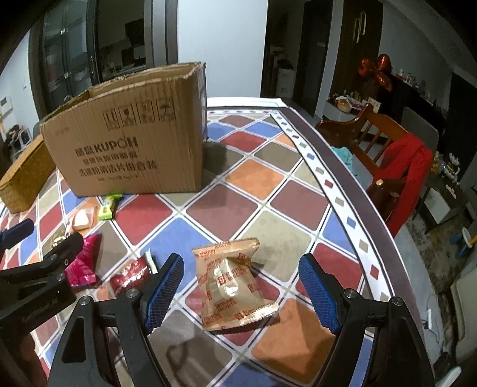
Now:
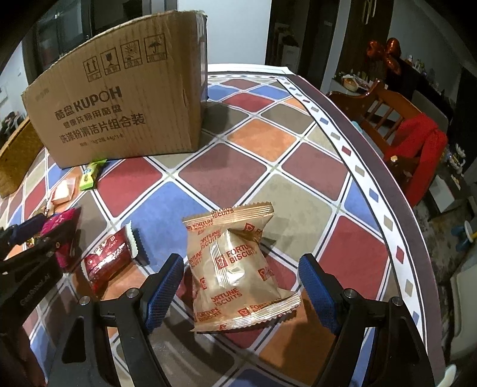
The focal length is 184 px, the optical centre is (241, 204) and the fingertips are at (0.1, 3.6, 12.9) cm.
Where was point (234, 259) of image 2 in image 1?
[230, 278]
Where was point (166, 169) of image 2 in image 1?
[175, 206]
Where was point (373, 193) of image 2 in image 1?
[351, 220]
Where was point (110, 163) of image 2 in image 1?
[125, 197]
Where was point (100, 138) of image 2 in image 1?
[117, 176]
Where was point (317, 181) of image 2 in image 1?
[300, 214]
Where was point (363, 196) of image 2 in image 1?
[340, 224]
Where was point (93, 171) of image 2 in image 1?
[111, 204]
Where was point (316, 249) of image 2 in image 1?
[296, 270]
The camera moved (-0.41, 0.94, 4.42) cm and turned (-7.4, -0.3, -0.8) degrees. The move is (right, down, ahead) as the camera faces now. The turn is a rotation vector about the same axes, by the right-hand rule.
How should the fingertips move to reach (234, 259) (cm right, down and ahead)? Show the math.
Same point in image 1: (230, 278)
Lens distortion: small
Corrected for the turn = (230, 278) rotated by (7.4, 0.3, 0.8) degrees = (231, 251)
Shift in y = 251 - 259 = -8 px, too small to triangulate
Depth ≈ 9.3 cm
Right of the camera = (x - centre x) × depth / focal length = (234 - 241) × 9.3 / 184 = -0.4 cm
Down from the camera = (y - centre y) × depth / focal length = (259 - 204) × 9.3 / 184 = 2.8 cm
From the fingertips = (right, down, depth) - fingertips = (-0.4, 2.8, 9.3) - (0.1, 3.6, 12.9) = (-0.5, -0.8, -3.6) cm
Between the fingers? maybe
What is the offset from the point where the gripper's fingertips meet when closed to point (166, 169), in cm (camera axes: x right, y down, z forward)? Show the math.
Same point in image 1: (175, 206)
Lens distortion: too large to triangulate
Depth ≈ 17.8 cm
Right of the camera ≈ -7.7 cm
Down from the camera ≈ -3.7 cm
From the fingertips = (right, down, depth) - fingertips = (-7.7, -3.7, 17.8) - (0.1, 3.6, 12.9) = (-7.8, -7.3, 4.9) cm
Between the fingers? no
